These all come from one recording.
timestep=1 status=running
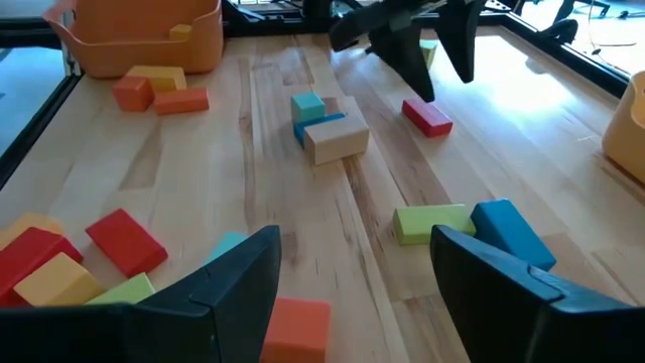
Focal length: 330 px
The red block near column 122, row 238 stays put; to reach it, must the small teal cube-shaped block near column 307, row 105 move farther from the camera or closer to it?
closer

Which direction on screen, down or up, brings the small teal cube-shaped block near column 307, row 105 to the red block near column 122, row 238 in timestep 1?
down

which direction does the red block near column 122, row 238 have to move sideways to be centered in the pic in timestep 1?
right

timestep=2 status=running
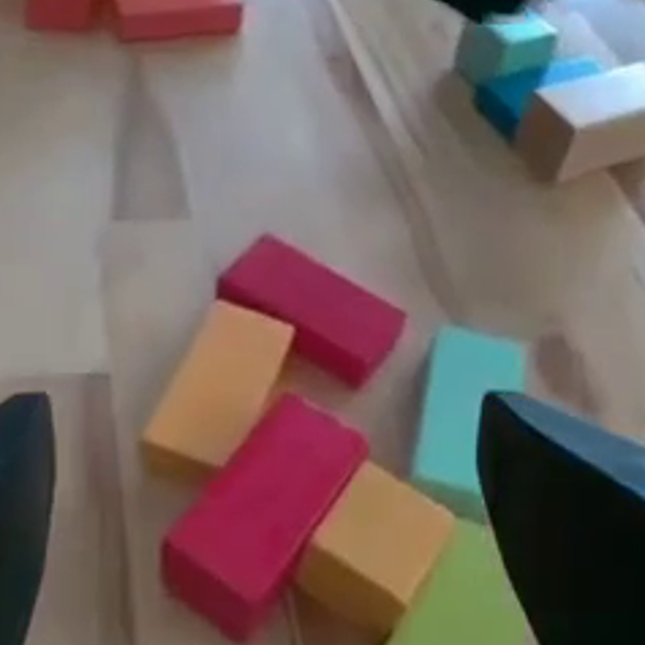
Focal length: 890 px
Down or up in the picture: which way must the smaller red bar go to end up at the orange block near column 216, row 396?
up

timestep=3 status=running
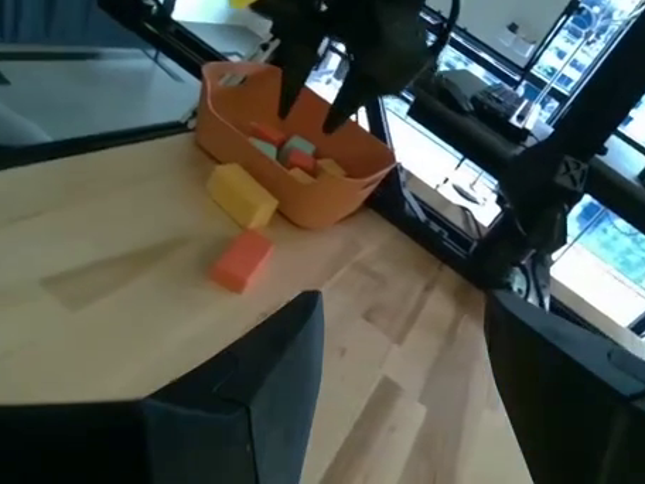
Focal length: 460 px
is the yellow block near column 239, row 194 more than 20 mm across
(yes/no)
yes

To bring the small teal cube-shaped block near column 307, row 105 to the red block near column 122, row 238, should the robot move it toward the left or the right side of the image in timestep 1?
left

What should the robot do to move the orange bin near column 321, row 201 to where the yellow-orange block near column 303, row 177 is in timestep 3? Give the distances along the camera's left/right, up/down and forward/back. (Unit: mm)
18 mm left; 23 mm up; 0 mm back

